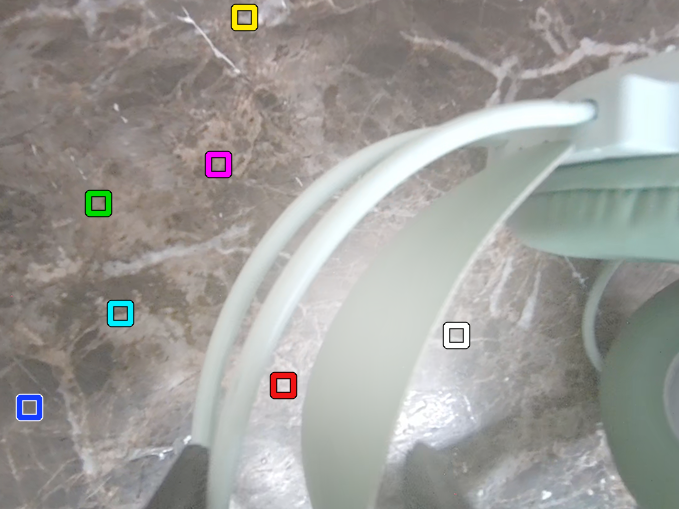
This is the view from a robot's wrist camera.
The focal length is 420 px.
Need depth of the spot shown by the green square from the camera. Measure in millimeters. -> 123mm
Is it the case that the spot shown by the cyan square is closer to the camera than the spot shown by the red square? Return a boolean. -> True
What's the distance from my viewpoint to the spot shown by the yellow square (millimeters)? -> 134mm
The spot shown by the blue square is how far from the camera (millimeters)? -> 121mm
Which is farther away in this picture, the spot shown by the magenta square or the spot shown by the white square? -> The spot shown by the white square
